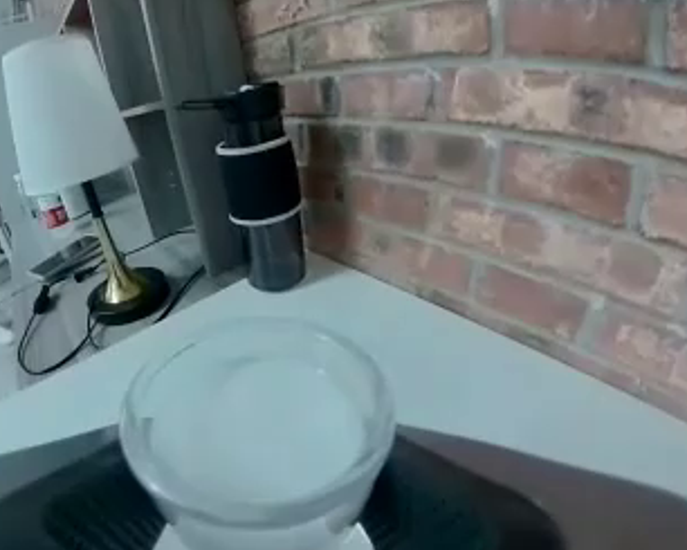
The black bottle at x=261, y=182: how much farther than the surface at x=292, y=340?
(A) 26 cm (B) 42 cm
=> (A)
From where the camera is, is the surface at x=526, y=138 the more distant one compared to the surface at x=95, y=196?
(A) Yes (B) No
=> (B)
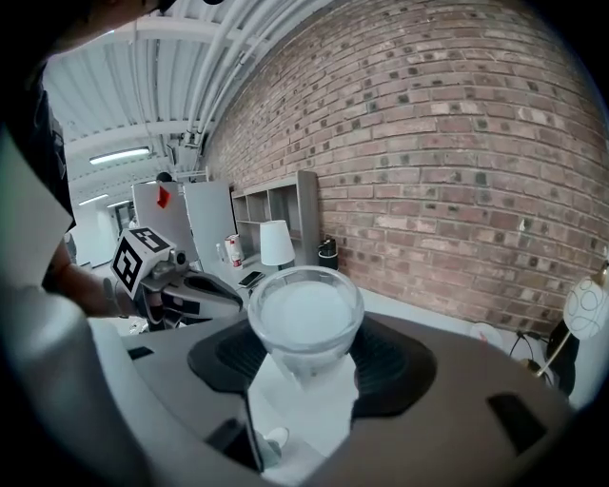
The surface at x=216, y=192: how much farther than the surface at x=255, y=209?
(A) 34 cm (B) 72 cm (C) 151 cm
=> (A)
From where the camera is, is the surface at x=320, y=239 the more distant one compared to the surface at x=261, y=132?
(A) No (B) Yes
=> (A)
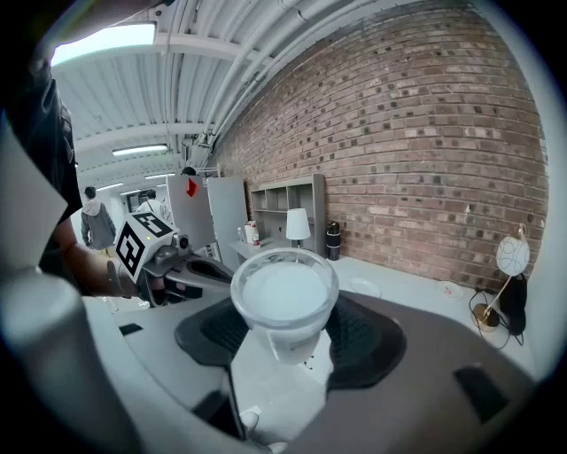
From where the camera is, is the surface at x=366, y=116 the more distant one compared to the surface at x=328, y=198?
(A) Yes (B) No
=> (B)
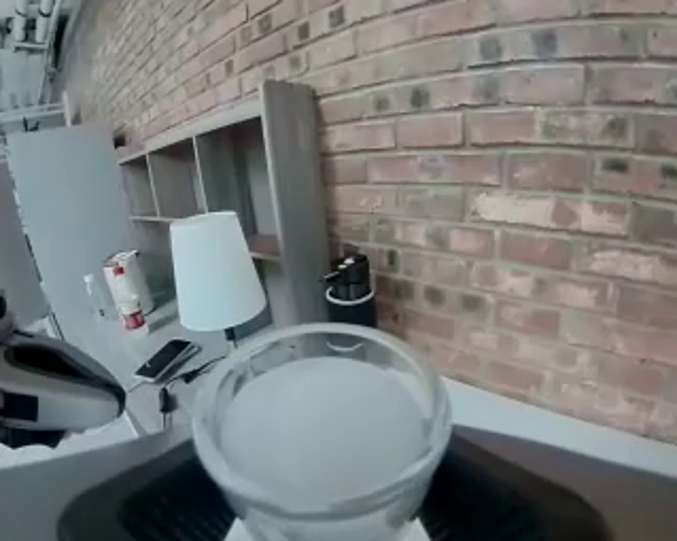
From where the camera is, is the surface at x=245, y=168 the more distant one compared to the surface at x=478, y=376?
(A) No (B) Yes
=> (B)
